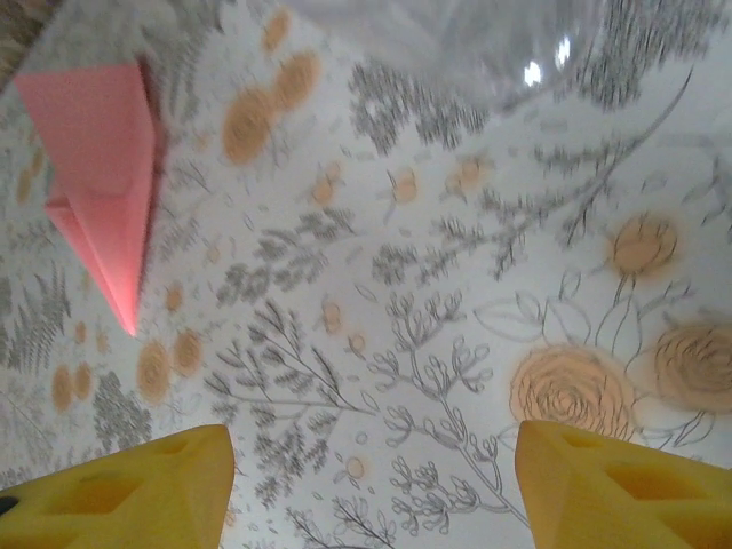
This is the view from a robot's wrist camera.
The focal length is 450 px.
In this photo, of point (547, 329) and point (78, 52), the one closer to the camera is point (547, 329).
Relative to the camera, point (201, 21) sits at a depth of 29.7 cm.
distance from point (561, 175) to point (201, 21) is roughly 26.5 cm
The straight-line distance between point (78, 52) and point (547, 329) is 48.2 cm.
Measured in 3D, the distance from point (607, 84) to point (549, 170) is 3.3 cm.
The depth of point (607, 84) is 15.0 cm.
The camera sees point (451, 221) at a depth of 18.0 cm.
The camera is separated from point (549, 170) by 15.9 cm.
